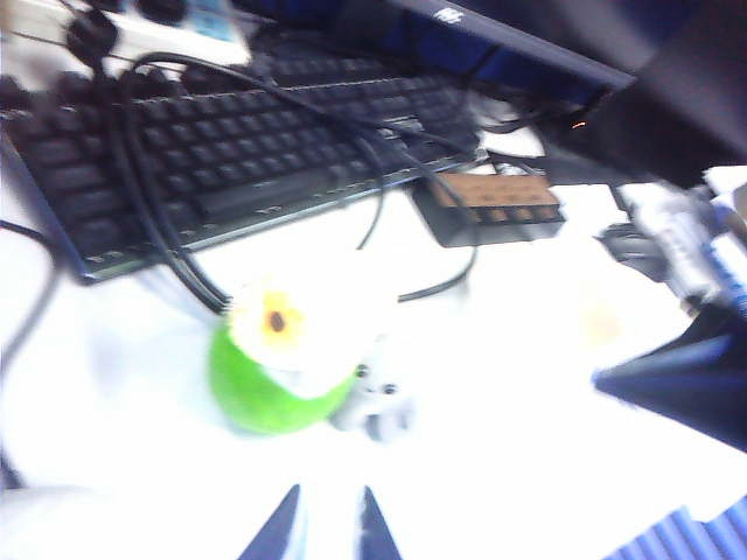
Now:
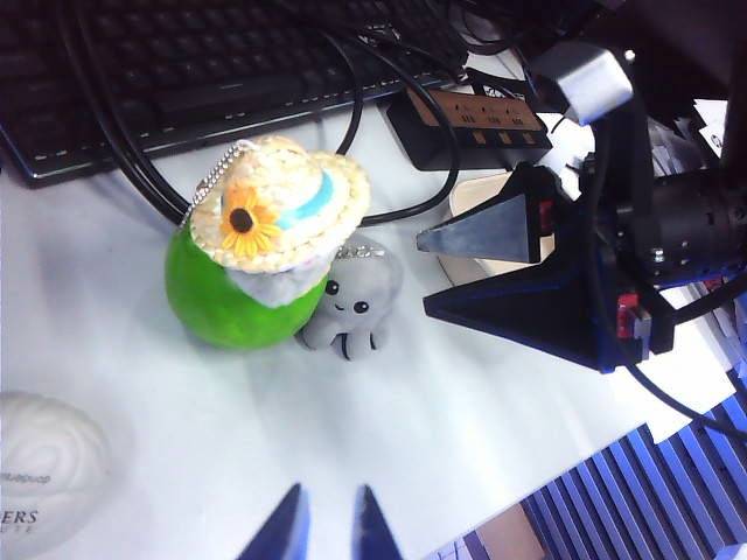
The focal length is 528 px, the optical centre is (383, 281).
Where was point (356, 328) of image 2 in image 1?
[386, 409]
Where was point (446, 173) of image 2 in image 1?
[468, 249]
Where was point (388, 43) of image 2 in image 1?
[409, 134]
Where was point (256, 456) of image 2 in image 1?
hidden
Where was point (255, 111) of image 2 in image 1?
[287, 204]
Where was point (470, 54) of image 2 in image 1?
[489, 134]
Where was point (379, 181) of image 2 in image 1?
[406, 261]
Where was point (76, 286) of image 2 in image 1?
[124, 376]
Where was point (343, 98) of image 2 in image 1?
[369, 186]
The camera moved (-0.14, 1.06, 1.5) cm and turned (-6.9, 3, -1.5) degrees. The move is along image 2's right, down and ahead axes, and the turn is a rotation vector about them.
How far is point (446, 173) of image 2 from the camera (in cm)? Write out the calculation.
Match in image 1: (468, 249)
Lens distortion: small
Without the rotation = (468, 249) rotated by (6.9, -3, 1.5) degrees = (442, 187)
Disparity in y = 187 − 173 = 14 px
Pixels from centre = 187 − 281 = -94 px
Depth = (focal length × move down − pixels from centre × move ahead) / disparity = (528 × 1.06 − (-94) × 1.5) / 14 = (559.68 − (-141)) / 14 = 700.68 / 14 = 50.0 cm
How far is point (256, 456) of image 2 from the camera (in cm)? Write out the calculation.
Match in image 1: hidden, so can't triangulate
Depth ≈ 27.8 cm
